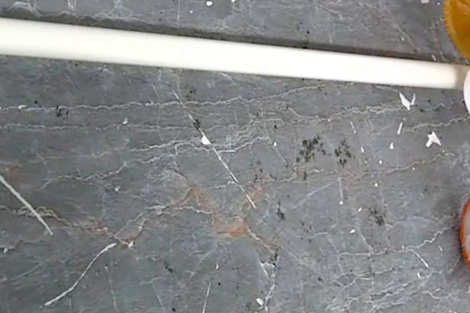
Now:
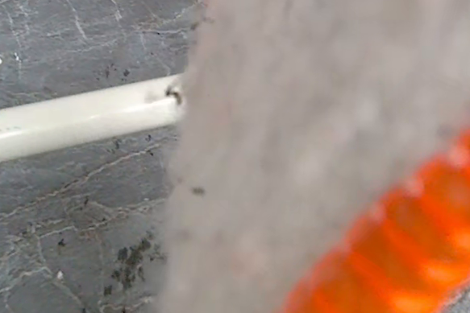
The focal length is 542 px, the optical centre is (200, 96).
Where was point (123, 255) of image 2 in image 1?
[305, 143]
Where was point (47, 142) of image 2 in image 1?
[291, 72]
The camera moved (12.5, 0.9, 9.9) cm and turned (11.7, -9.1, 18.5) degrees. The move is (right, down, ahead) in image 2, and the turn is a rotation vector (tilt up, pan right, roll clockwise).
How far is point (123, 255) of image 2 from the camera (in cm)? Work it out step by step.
In image 1: (305, 143)
Lens distortion: small, but non-square pixels can throw off triangulation
Estimated depth ≈ 14.8 cm
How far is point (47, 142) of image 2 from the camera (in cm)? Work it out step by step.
In image 1: (291, 72)
Lens distortion: small
Corrected for the turn = (291, 72) rotated by (-11.7, 9.1, -18.5) degrees = (387, 139)
Parallax in x = 387 - 47 = 340 px
Pixels from centre = 387 - 200 = 187 px
Depth = (focal length * move right - pixels from centre * move ahead) / parallax = (542 * 12.5 - 187 * 9.9) / 340 = (6775 - 1851.3) / 340 = 4923.7 / 340 = 14.5 cm
